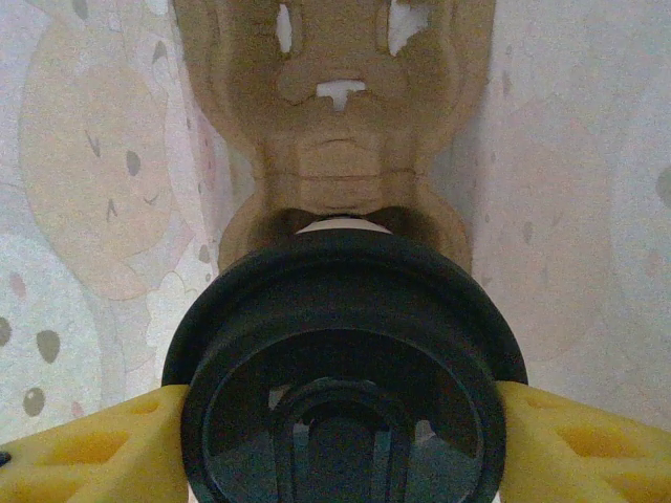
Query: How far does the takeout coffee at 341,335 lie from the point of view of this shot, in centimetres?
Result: about 8.0 cm
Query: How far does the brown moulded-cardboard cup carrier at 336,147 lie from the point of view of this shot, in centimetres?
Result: about 15.8 cm
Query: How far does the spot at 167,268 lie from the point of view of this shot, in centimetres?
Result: about 13.8 cm
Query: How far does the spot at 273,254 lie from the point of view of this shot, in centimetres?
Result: about 8.8 cm
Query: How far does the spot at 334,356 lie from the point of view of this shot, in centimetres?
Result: about 8.0 cm
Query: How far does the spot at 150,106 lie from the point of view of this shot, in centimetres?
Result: about 12.4 cm
